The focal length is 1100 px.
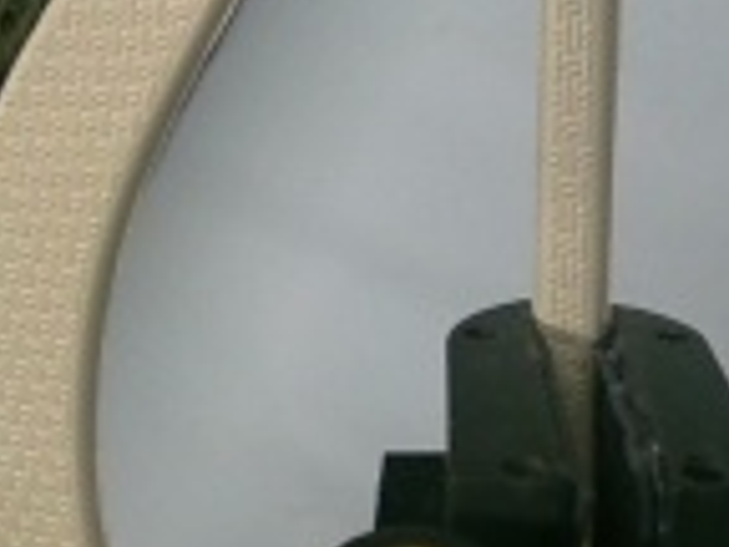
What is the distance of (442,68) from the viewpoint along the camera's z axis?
298 millimetres

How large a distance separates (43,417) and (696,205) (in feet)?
0.601

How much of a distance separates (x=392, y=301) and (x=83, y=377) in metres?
0.194

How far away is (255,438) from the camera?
293 mm

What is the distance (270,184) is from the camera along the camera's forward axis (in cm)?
32.0

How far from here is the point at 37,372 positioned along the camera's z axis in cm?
9.0

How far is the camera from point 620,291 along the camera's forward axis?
0.246 metres

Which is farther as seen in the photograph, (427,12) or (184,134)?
(184,134)

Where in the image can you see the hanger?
(574, 48)

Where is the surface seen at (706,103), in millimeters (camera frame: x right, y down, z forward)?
(79, -39, 249)

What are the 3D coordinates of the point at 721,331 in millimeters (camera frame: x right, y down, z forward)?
(76, 12, 229)

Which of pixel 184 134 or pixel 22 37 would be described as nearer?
pixel 22 37

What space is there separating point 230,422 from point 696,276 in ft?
0.433

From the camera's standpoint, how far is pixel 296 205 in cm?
31.2

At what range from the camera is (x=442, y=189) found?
0.284 meters

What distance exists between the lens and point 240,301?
0.312 meters

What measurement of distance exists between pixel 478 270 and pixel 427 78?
60 mm
